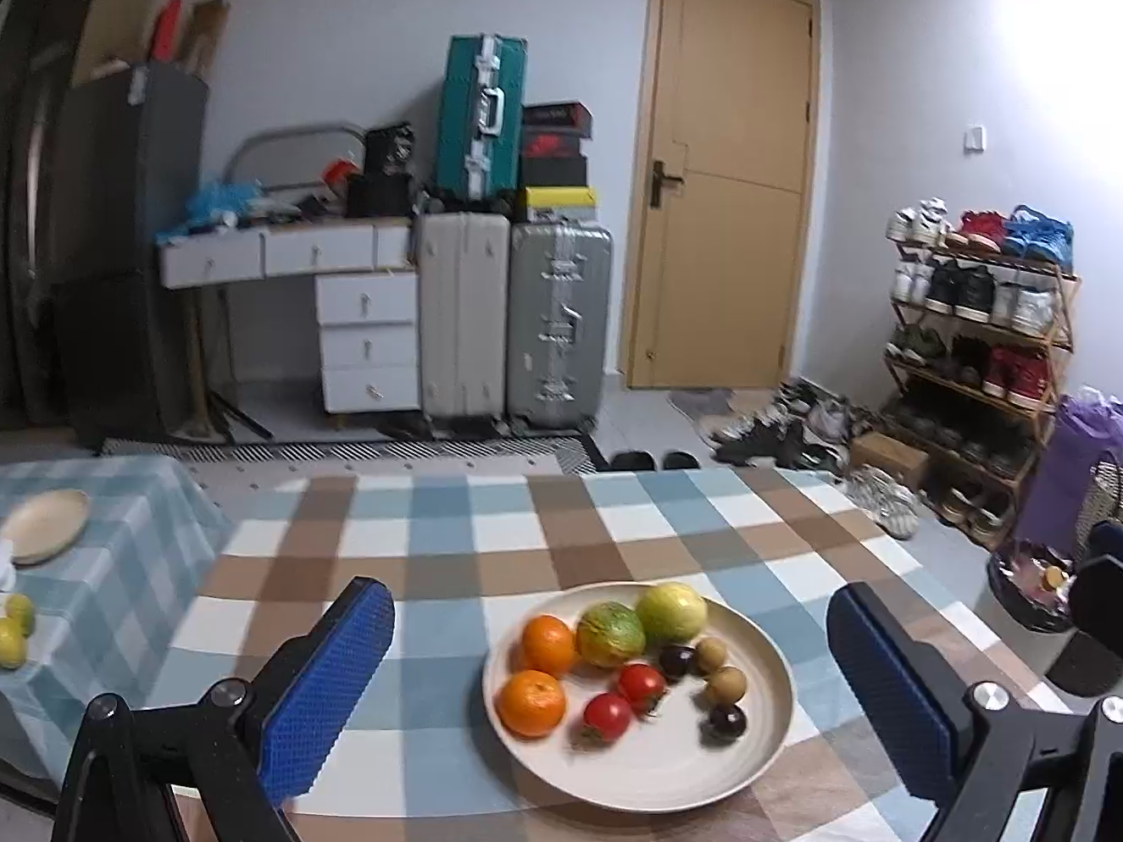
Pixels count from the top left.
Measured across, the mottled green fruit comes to 2 in.
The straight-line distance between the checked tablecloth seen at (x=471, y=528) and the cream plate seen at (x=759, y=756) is 13 in.
